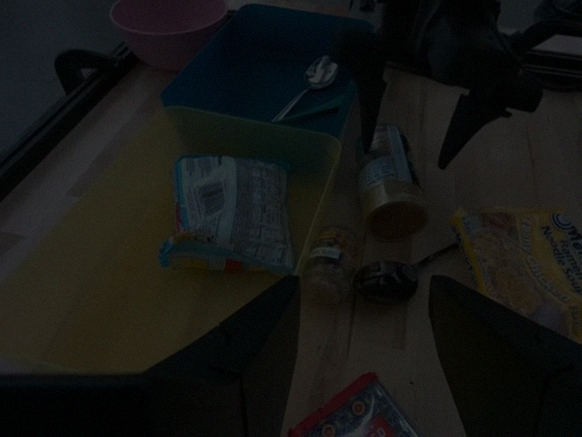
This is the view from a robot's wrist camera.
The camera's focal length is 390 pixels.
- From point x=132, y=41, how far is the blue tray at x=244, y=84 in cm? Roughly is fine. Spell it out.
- Fifteen centimetres
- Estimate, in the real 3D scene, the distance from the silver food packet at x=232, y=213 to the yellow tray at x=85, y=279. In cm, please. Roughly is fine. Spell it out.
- Fourteen centimetres
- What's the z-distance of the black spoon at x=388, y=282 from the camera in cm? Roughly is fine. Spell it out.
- Thirty-one centimetres
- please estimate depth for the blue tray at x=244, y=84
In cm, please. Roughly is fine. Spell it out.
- Fifty-five centimetres
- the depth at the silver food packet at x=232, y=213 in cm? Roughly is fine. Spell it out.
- Thirty-two centimetres
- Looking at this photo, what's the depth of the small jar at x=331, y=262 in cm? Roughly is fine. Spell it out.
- Thirty-one centimetres
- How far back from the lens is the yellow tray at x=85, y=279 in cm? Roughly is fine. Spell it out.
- Thirty-five centimetres
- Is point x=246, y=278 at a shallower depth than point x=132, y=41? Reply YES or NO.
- YES
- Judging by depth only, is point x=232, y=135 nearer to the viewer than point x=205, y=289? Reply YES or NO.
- NO
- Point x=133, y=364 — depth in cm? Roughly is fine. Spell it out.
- Thirty centimetres
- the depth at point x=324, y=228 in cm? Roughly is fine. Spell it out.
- Thirty-four centimetres
